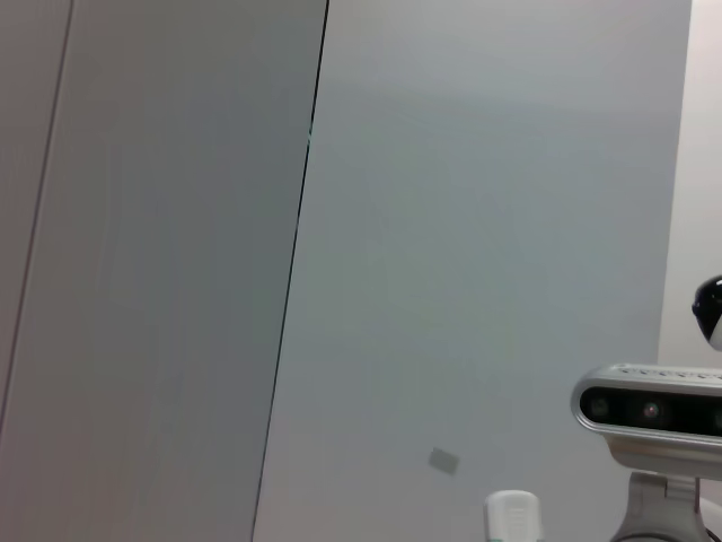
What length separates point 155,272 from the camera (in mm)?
516

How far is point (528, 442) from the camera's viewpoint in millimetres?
710

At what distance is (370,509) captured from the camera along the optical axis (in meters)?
0.739

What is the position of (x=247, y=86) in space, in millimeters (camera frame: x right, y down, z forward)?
(-96, -172, 632)

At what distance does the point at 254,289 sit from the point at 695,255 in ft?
2.630

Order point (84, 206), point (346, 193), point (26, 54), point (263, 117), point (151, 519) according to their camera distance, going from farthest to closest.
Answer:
1. point (346, 193)
2. point (263, 117)
3. point (151, 519)
4. point (84, 206)
5. point (26, 54)

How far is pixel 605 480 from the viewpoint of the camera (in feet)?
2.274

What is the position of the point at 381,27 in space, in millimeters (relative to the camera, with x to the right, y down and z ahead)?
(33, -285, 798)

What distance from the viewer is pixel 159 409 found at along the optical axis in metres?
0.545

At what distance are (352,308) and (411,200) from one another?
0.450 ft

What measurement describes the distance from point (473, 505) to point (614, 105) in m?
0.439

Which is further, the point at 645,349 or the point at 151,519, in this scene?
the point at 645,349

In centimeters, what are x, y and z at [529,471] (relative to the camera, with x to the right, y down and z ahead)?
(18.1, 20.2, 70.8)

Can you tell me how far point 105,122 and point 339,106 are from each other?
1.312 ft

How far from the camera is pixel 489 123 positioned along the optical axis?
0.747 metres

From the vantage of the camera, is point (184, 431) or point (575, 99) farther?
point (575, 99)

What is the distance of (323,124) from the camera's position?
0.803 meters

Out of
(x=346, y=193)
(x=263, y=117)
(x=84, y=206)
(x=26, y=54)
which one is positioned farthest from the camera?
(x=346, y=193)

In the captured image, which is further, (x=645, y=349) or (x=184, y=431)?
(x=645, y=349)

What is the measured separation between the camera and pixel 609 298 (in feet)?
2.307

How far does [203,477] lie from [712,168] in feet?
3.171

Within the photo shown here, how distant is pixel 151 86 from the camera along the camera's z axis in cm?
48.4

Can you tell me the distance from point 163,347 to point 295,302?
0.849 ft
